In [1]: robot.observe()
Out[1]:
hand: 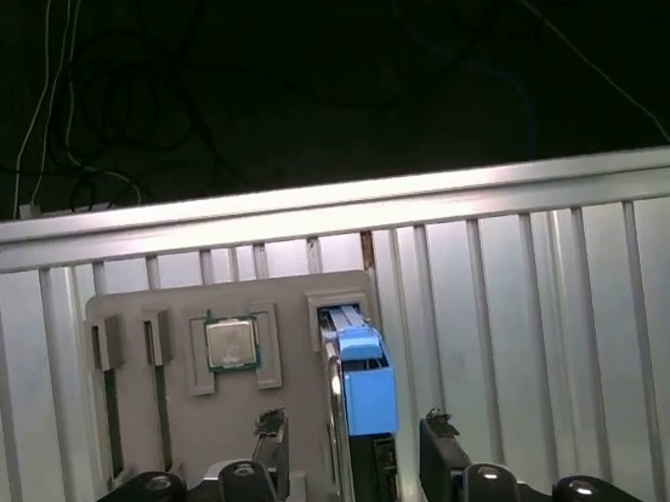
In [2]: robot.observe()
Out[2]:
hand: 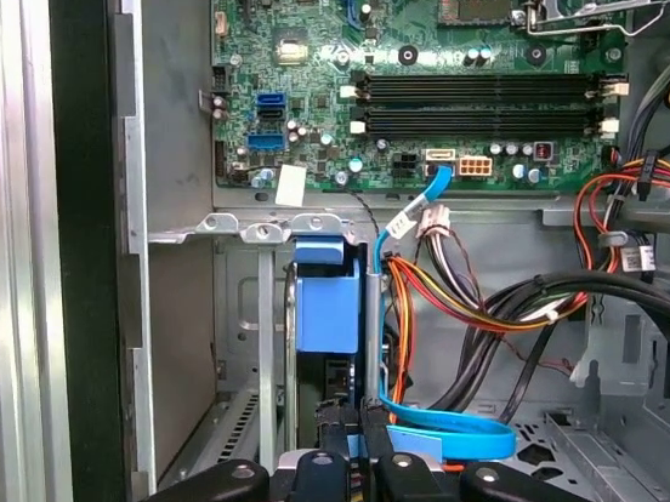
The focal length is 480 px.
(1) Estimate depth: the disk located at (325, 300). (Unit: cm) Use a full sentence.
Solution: From the lens, the disk located at (325, 300) is about 16 cm away.
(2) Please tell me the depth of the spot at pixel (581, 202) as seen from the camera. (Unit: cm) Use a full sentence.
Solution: The camera sees the spot at pixel (581, 202) at a depth of 30 cm.
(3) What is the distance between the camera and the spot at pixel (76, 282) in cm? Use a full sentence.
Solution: Seen from the camera, the spot at pixel (76, 282) lies at a depth of 15 cm.
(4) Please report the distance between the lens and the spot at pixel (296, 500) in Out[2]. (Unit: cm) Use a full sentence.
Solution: Along the camera's viewing axis, the spot at pixel (296, 500) in Out[2] is 9 cm out.
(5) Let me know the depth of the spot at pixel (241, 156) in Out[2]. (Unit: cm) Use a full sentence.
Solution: The spot at pixel (241, 156) in Out[2] is at a depth of 30 cm.
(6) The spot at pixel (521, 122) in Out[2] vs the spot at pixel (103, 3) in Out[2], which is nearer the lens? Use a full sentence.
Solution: When the spot at pixel (521, 122) in Out[2] and the spot at pixel (103, 3) in Out[2] are compared by distance to the camera, the closer is the spot at pixel (103, 3) in Out[2].
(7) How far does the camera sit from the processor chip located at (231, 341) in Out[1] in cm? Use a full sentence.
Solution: The estimated depth of the processor chip located at (231, 341) in Out[1] from the camera is 33 cm.
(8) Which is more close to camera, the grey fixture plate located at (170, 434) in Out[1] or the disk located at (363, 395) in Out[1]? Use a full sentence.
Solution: From the camera's viewpoint, the closer of the grey fixture plate located at (170, 434) in Out[1] and the disk located at (363, 395) in Out[1] is the disk.
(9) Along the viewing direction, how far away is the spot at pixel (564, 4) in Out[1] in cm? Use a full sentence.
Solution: Seen from the camera, the spot at pixel (564, 4) in Out[1] lies at a depth of 121 cm.
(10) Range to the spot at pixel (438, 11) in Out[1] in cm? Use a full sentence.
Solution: Seen from the camera, the spot at pixel (438, 11) in Out[1] lies at a depth of 119 cm.
